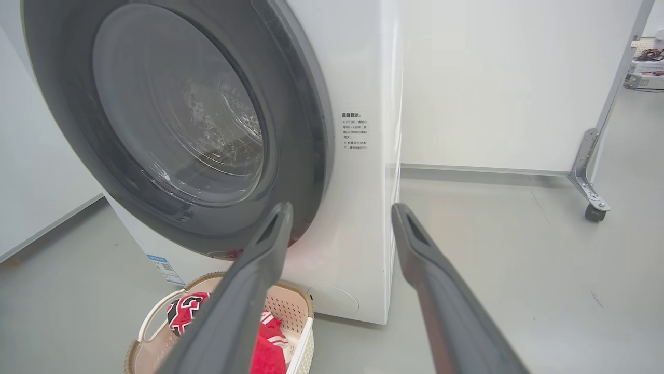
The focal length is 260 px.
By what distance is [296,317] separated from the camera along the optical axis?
0.481 metres

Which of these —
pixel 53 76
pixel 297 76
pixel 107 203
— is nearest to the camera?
pixel 297 76

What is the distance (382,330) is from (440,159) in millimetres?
613

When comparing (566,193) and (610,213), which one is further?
(566,193)

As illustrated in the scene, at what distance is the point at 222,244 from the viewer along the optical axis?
0.400m

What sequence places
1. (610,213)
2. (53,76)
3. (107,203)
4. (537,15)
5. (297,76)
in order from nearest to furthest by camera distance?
(297,76) < (53,76) < (537,15) < (610,213) < (107,203)

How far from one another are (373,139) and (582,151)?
33.46 inches

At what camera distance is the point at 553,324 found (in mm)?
476

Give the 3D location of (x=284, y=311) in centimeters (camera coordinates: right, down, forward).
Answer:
(-8.9, 24.7, 50.1)

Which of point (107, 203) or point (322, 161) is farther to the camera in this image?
point (107, 203)

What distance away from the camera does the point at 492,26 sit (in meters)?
0.637

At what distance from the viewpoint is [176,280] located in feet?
2.036

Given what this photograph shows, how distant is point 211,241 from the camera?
0.407 meters

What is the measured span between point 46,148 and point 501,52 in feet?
4.499

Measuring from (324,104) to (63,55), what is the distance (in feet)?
1.211

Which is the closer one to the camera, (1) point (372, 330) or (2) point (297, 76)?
(2) point (297, 76)

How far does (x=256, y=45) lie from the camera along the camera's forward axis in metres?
0.238

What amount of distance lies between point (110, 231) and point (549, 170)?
150.7 cm

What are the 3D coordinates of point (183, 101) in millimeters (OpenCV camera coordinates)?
(-226, -131, 394)

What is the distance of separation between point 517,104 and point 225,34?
80.6cm

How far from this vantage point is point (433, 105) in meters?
0.795

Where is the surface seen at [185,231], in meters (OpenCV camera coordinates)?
(-0.237, 0.076, 0.420)

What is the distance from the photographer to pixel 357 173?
311 mm
